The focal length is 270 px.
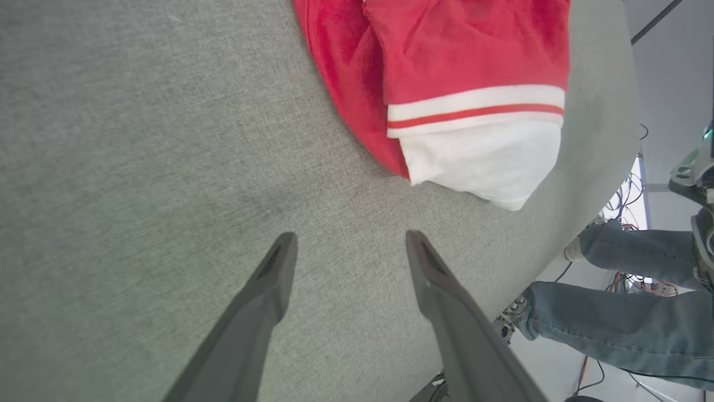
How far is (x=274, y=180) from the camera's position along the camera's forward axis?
140 mm

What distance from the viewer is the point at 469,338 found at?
0.06m

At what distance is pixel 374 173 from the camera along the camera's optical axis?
169 mm

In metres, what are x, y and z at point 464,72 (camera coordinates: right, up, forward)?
(0.053, 0.058, 0.132)

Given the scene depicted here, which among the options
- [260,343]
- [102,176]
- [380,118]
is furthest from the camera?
[380,118]

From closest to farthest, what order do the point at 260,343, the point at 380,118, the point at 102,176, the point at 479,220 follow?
the point at 260,343 < the point at 102,176 < the point at 380,118 < the point at 479,220

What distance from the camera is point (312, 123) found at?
0.488 feet

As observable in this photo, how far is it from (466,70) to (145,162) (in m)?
0.15

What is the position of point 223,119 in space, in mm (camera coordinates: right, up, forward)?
(-62, 34, 129)

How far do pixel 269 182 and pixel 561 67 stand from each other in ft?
0.57

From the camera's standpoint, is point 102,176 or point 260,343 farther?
point 102,176

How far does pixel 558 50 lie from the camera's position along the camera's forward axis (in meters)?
0.15

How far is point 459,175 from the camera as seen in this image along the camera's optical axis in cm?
16.9

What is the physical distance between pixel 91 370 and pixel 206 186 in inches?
3.51

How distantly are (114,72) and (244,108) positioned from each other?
52 millimetres

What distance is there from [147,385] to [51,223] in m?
0.08

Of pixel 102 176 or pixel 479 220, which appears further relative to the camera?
pixel 479 220

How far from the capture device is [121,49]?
111mm

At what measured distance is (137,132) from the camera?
11.3 centimetres

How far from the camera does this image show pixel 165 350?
12.0cm

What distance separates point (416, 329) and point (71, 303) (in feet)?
0.64

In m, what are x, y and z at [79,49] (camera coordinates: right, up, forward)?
(-0.110, 0.057, 0.104)

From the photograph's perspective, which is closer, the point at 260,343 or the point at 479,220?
the point at 260,343
